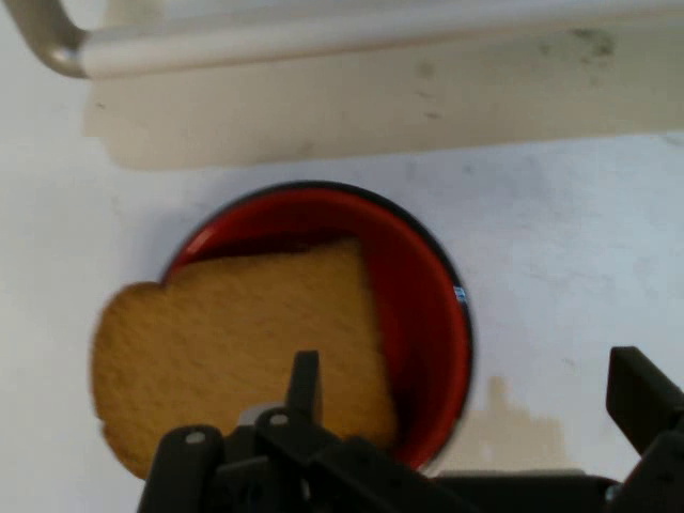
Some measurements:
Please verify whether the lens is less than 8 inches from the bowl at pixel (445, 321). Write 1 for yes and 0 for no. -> 0
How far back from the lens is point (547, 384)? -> 12.7 inches
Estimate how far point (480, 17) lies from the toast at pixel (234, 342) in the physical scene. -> 6.8 inches
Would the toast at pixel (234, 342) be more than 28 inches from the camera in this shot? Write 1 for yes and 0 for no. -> 0
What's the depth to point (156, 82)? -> 15.0 inches
